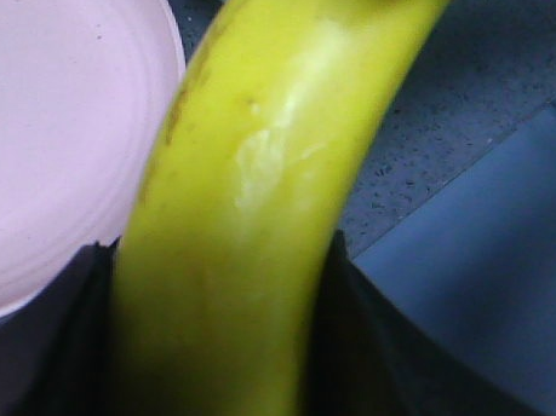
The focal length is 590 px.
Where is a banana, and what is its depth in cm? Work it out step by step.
Pixel: (298, 68)
Opposite edges: (152, 156), (335, 222)
Size in the image = √((335 − 152)² + (222 − 156)²) = 195 px
Actual size ≈ 3.4 cm
Distance = focal length × actual size ÷ size in the image = 590 × 3.4 ÷ 195 = 10.3 cm
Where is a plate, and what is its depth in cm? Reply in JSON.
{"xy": [10, 56], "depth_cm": 26.3}
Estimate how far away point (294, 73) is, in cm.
9.9
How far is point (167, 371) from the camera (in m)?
0.10
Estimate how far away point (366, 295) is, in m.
0.10
